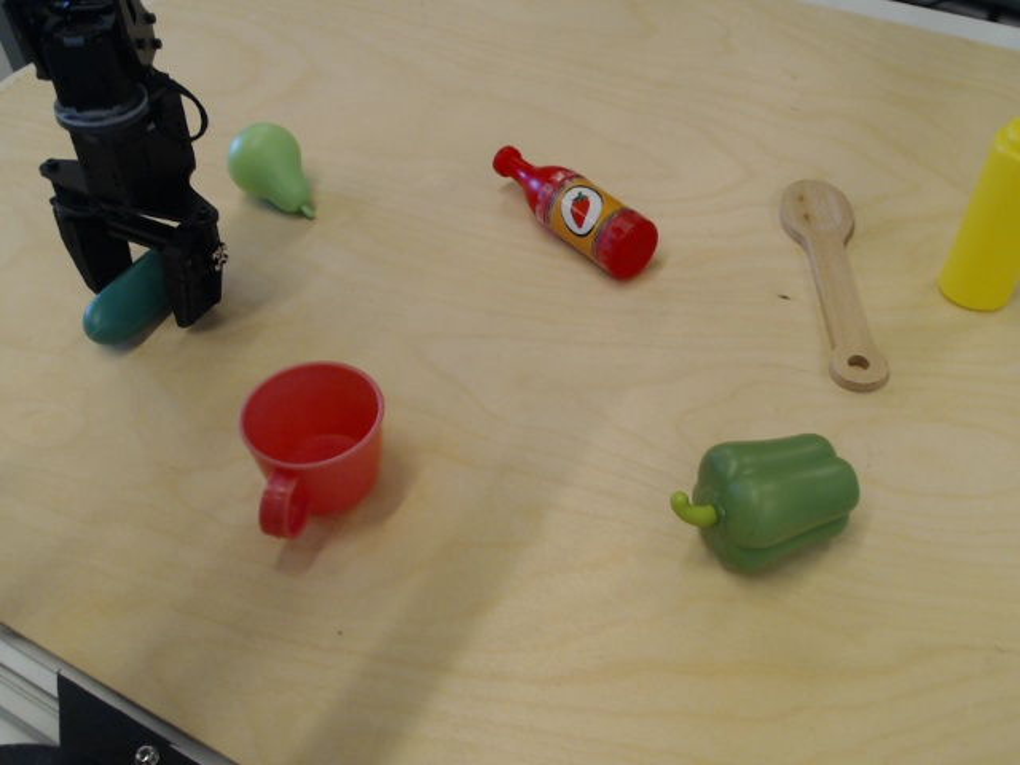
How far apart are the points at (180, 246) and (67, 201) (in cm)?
7.1
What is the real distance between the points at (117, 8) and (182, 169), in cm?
9.4
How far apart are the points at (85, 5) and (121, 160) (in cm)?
6.6
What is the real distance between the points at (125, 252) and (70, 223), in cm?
4.3
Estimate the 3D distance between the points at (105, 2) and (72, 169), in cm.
8.6
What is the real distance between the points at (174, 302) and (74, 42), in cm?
12.8
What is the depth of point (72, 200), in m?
0.474
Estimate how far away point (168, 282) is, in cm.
46.6
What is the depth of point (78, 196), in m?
0.475
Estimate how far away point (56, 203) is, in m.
0.473
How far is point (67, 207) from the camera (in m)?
0.471
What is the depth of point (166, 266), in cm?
45.9
